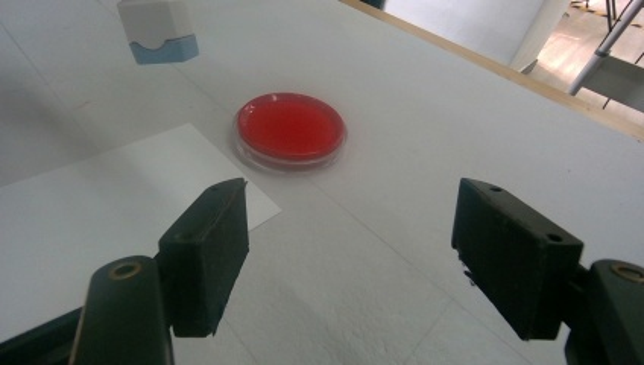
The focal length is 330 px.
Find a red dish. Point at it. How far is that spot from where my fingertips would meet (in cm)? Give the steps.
Where the fingertips would meet: pixel (347, 201), depth ≈ 11.2 cm
Red dish: pixel (290, 128), depth ≈ 23.2 cm
Forward = object depth − fingertip depth = 23.2 − 11.2 = 12.0 cm
Right of the fingertips ≈ -3.0 cm
Down from the fingertips ≈ -4.4 cm
Total distance = √(forward² + right² + down²) = √(12.0² + (-3.0)² + (-4.4)²) = 13.1 cm
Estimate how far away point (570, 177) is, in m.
0.259
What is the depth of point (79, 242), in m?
0.162
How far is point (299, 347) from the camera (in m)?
0.142
